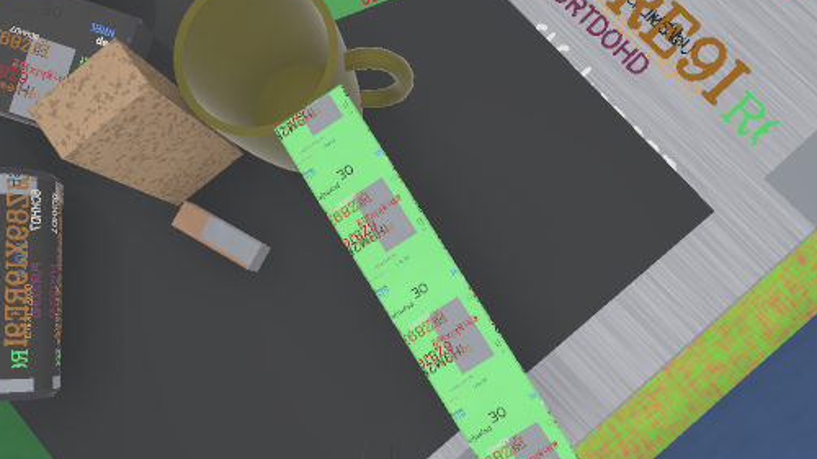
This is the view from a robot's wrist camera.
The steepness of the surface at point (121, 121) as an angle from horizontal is 89 degrees.
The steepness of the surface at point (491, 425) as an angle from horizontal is 0 degrees.
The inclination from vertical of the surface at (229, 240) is 89 degrees.
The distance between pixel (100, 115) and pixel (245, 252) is 12.2 centimeters.
